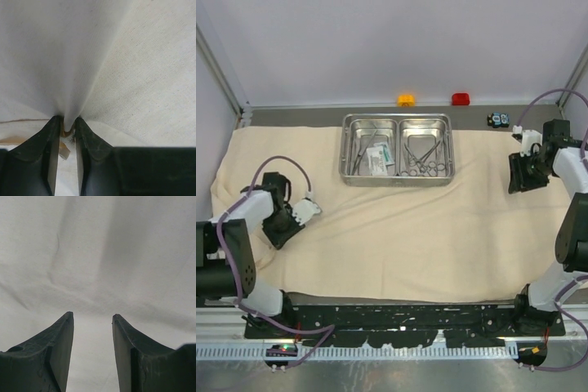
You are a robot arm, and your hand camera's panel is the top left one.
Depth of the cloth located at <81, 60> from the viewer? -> 0.103 m
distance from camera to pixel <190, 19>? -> 0.088 m
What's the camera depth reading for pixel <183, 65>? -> 0.109 m
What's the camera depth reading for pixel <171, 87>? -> 0.123 m
